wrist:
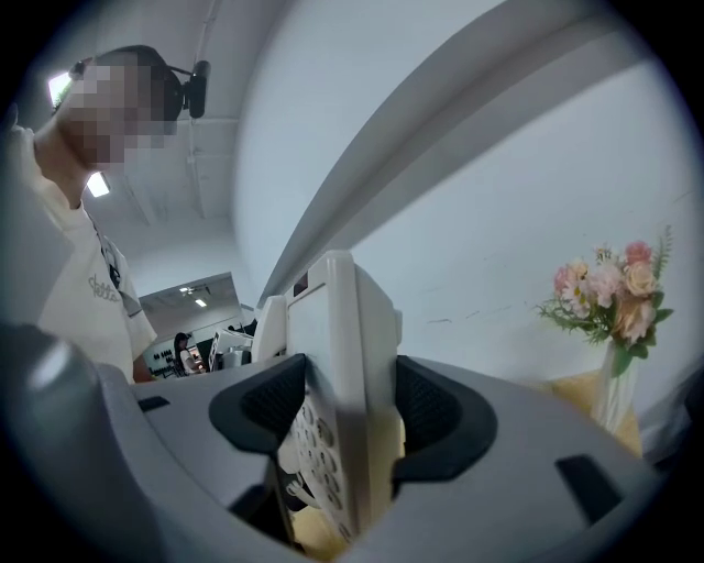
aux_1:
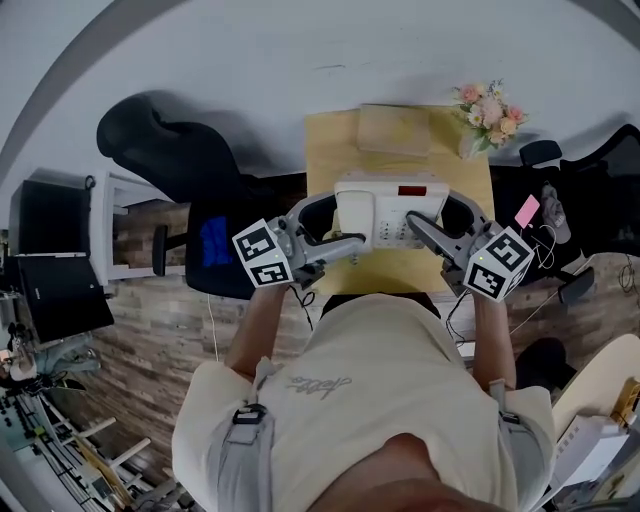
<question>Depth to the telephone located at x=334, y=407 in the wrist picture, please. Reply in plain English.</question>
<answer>Close to 7.0 centimetres.</answer>
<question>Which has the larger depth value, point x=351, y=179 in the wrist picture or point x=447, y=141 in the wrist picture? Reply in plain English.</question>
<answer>Point x=351, y=179 in the wrist picture is the farther one.</answer>
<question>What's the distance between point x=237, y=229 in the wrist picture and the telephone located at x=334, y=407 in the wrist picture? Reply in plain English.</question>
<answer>The distance is about 276.3 centimetres.</answer>
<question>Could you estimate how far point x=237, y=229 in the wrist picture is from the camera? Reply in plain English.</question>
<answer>Its depth is about 212.6 centimetres.</answer>
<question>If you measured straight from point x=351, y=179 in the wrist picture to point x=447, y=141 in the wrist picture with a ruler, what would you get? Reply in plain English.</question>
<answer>Roughly 29.0 centimetres in a straight line.</answer>
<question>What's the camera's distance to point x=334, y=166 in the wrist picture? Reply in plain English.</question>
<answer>It's roughly 38.5 centimetres from the lens.</answer>
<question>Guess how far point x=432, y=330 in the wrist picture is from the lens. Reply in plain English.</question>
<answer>48.6 centimetres from the camera.</answer>
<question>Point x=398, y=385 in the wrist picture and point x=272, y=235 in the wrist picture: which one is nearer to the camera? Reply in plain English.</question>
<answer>Point x=398, y=385 in the wrist picture is closer.</answer>
